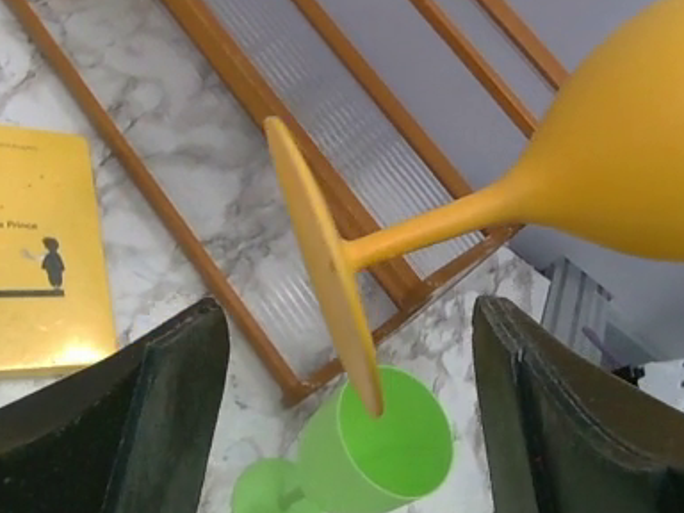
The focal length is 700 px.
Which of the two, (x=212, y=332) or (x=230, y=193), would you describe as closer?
(x=212, y=332)

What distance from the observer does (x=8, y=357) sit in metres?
0.488

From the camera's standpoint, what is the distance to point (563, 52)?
73.5 cm

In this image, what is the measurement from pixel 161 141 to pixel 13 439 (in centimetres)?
62.5

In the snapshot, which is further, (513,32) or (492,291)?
(492,291)

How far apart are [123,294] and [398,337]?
0.874ft

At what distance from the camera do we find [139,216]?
2.027 feet

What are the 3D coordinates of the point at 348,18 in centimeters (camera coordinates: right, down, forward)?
(0.8, -28.0, 81.1)

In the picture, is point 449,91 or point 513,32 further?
point 449,91

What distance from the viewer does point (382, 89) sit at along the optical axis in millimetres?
626

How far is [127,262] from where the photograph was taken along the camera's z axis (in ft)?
1.926

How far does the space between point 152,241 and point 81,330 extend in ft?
0.372

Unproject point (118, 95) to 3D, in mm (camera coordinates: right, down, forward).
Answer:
(-215, -155, 677)

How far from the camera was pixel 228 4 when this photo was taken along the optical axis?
2.310ft

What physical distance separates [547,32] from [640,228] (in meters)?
0.622

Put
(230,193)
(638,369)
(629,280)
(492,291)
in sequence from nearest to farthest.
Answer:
1. (638,369)
2. (230,193)
3. (492,291)
4. (629,280)

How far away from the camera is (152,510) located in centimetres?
10.2

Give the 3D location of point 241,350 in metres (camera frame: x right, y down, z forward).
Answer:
(-0.084, 0.078, 0.597)

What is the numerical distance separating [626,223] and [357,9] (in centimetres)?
69.0

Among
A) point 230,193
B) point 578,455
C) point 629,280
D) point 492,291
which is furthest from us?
point 629,280

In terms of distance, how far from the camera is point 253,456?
552mm

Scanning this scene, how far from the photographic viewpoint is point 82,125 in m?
0.638

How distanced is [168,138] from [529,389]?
0.629 m
